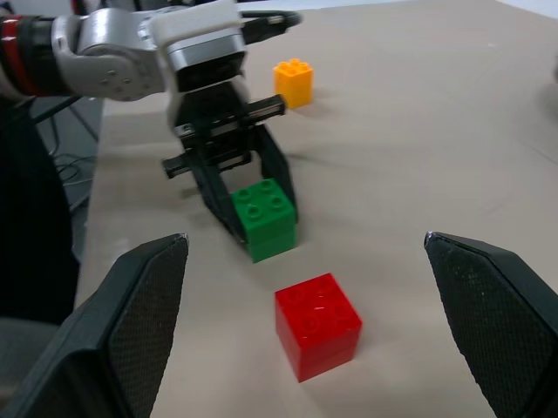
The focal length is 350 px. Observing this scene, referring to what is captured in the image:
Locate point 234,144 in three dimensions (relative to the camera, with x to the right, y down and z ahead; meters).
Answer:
(-0.027, -0.043, 0.234)

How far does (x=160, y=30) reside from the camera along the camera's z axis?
0.168 m

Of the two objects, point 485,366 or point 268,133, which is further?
point 268,133

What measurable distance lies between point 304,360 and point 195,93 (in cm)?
15.8

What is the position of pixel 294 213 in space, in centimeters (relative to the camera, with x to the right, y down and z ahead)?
(1.1, 0.3, 19.9)

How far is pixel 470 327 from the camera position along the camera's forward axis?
8.0cm

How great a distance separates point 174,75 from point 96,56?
0.101m

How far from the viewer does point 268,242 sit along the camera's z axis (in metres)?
0.206

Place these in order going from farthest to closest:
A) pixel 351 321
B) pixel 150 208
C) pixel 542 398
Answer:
1. pixel 150 208
2. pixel 351 321
3. pixel 542 398

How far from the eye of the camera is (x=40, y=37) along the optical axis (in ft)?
0.767

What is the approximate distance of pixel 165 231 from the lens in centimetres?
23.7

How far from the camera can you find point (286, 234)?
0.209m

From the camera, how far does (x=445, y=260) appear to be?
0.090m

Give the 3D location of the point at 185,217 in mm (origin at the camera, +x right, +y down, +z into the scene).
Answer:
(-64, 6, 246)

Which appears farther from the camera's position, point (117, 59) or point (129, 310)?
point (117, 59)

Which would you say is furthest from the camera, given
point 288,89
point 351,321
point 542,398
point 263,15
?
point 288,89

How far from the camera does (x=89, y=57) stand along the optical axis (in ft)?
0.776

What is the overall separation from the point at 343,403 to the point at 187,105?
182 mm

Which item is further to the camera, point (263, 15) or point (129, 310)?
point (263, 15)

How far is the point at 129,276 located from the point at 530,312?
0.250 feet

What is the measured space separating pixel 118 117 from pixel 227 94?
201 mm

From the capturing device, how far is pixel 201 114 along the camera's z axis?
8.64 inches

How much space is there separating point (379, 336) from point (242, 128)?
0.151 metres
